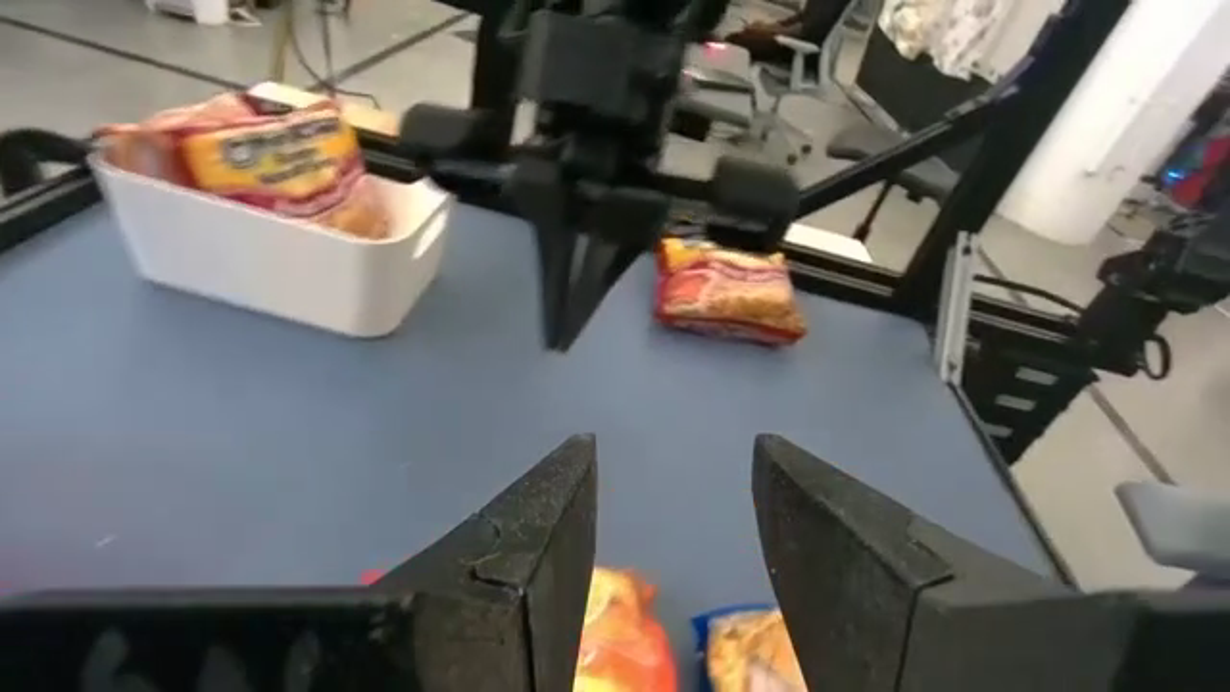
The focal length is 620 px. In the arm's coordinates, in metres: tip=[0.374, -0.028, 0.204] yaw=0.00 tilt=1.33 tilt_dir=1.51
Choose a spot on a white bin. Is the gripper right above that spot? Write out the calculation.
White bin: pixel (270, 260)
Going straight down, the gripper lands: below the picture
Gap right in the picture ≈ -0.199 m
Gap up in the picture ≈ 0.270 m
Picture right, in the arm's axes = (cos(yaw), sin(yaw)) = (cos(0.00), sin(0.00)) = (1.000, 0.000)
Picture up, in the arm's axes = (-sin(yaw), cos(yaw)) = (0.000, 1.000)
Move = gap right × picture right + gap up × picture up = -0.199 × (1.000, 0.000) + 0.270 × (0.000, 1.000) = (-0.199, 0.270) m
New position = tip + move = (0.374, -0.028) + (-0.199, 0.270) = (0.175, 0.242) m
Distance to move = √((-0.199)² + 0.270²) = 0.335 m
Lined up (within 0.02 m)? 0.335 ≥ 0.02, so no
